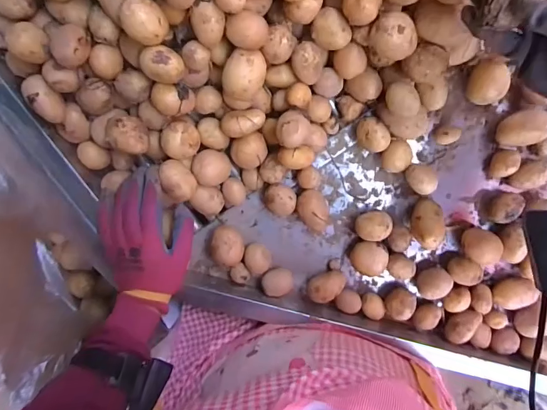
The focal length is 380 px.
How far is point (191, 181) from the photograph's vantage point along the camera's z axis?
475 mm

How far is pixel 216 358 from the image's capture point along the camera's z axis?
0.476m

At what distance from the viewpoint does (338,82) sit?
18.27 inches

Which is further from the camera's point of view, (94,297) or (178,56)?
(94,297)

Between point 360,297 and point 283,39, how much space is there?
33.9 cm

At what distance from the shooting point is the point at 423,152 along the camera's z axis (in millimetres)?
499

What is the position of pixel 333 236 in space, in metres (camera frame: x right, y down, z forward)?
(0.082, 0.043, 0.523)

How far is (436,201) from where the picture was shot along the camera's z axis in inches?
20.13

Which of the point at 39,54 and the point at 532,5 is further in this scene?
the point at 39,54

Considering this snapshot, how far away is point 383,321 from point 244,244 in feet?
0.715

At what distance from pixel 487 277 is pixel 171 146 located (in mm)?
450

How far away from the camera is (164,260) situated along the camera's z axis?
0.456 metres

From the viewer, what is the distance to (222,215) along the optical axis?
1.730 feet

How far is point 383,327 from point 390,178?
20.5 cm

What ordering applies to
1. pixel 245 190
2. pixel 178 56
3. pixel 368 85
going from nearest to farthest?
1. pixel 178 56
2. pixel 368 85
3. pixel 245 190

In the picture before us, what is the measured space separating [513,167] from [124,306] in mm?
496

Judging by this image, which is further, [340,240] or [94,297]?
[94,297]

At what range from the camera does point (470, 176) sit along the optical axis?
19.86 inches

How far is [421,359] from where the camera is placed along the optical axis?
0.481 metres

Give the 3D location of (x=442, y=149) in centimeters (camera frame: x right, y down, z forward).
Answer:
(22.1, -7.2, 50.1)

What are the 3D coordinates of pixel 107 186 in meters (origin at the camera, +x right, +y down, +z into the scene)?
(-0.209, -0.023, 0.483)

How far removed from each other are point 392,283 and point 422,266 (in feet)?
0.155

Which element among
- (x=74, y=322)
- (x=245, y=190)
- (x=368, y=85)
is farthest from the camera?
(x=74, y=322)
